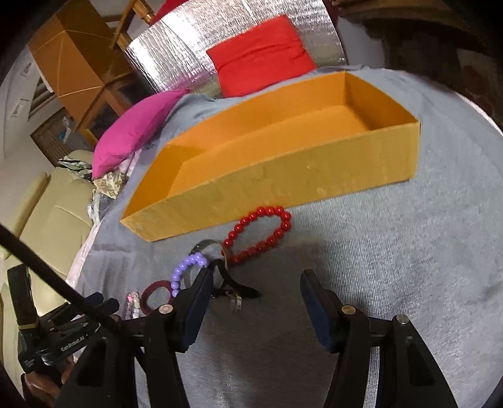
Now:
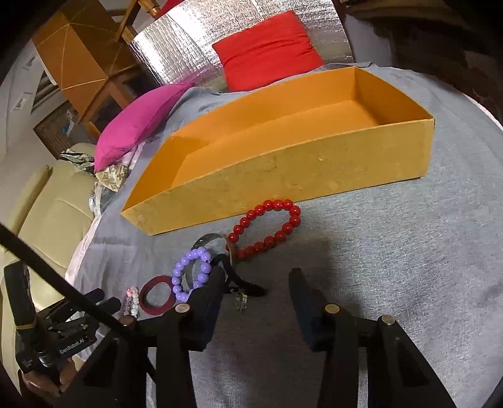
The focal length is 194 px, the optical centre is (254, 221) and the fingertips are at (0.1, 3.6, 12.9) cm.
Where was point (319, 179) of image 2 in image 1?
[308, 185]
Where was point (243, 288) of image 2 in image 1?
[238, 291]
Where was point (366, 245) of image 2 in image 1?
[354, 247]
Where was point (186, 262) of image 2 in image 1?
[184, 267]
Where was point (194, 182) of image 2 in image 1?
[190, 191]
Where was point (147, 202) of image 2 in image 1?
[146, 211]
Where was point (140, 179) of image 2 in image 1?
[138, 188]
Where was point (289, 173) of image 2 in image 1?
[279, 181]
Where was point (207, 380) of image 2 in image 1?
[207, 379]
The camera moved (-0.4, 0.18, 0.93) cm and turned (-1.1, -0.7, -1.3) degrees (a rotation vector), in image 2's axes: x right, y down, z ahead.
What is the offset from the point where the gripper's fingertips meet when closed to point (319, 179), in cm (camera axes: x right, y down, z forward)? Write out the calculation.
Match in image 1: (308, 185)
Lens distortion: small
With the camera's turn undone = (308, 185) rotated by (1.1, 0.7, 1.3) degrees = (312, 182)
Parallax in x = 312 - 319 = -7 px, too small to triangulate
Depth ≈ 14.7 cm
Right of the camera ≈ 5.2 cm
Down from the camera ≈ -3.4 cm
Offset = (right, down, depth) - fingertips = (5.2, -3.4, 14.7) - (0.1, 3.6, 12.9) = (5.1, -7.0, 1.8) cm
Between the fingers? no
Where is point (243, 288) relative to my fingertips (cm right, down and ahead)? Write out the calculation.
Match in image 1: (238, 291)
Lens distortion: small
With the camera's turn undone = (238, 291) rotated by (1.1, 0.7, 1.3) degrees = (239, 286)
Parallax in x = 239 - 243 = -4 px, too small to triangulate
Depth ≈ 13.3 cm
Right of the camera ≈ -0.8 cm
Down from the camera ≈ 4.8 cm
Offset = (right, down, depth) - fingertips = (-0.8, 4.8, 13.3) - (0.1, 3.6, 12.9) = (-0.9, 1.2, 0.4) cm
Between the fingers? maybe
